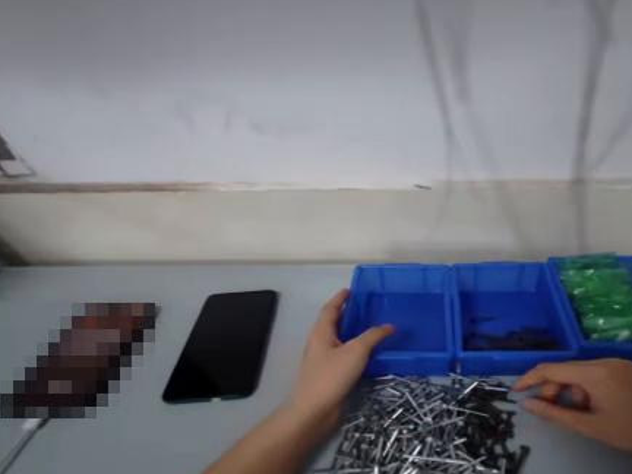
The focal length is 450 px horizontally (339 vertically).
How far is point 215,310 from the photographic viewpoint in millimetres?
494

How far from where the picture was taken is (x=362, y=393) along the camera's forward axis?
1.198 feet

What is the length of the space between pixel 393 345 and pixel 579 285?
0.188 metres

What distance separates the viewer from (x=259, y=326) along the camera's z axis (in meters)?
0.463

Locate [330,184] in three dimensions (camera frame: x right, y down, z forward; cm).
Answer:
(1.8, -7.3, 49.1)

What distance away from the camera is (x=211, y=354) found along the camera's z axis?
44.0 centimetres

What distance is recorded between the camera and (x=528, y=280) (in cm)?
43.2

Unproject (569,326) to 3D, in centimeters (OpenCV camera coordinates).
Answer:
(20.7, 9.6, 33.4)

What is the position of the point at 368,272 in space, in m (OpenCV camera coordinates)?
(0.056, 0.049, 0.463)

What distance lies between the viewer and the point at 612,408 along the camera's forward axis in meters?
0.259

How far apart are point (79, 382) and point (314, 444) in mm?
243

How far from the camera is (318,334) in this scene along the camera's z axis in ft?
1.198

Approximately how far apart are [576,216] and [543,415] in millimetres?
271

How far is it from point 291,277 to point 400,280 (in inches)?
5.98

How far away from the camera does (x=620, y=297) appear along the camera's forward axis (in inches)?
13.81

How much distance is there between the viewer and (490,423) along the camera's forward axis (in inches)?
12.54

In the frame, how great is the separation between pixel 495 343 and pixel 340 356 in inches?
5.91
